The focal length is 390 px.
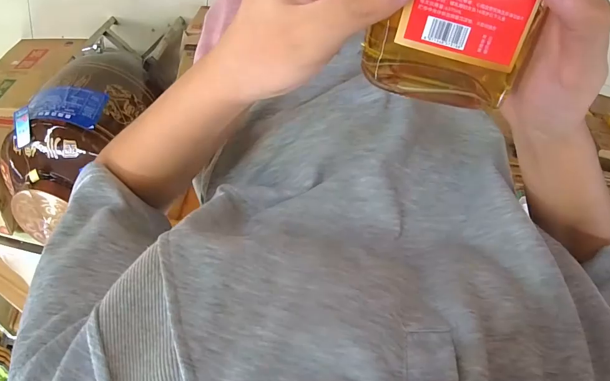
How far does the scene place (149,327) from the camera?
0.168 m

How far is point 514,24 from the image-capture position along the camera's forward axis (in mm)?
141

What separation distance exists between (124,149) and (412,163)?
0.753ft

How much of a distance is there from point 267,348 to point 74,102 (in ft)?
2.653

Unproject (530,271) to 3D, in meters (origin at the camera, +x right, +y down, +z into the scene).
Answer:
(0.148, 0.058, 0.222)

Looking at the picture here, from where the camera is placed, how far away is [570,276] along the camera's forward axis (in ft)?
0.737

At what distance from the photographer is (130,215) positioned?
277 mm

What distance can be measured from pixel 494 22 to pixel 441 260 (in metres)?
0.163

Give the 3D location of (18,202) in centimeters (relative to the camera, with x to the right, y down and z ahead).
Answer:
(-66.4, 4.7, 71.6)

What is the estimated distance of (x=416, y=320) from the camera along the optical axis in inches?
8.03

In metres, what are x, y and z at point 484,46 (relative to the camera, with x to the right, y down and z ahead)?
(0.080, -0.063, 0.150)

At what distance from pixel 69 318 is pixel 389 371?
0.561 feet

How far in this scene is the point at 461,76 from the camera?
0.183 meters

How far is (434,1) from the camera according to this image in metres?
0.139

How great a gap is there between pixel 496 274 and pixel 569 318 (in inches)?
2.45

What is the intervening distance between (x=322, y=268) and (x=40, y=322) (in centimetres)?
16.6

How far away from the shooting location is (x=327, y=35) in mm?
160

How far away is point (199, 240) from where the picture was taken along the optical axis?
0.687 feet
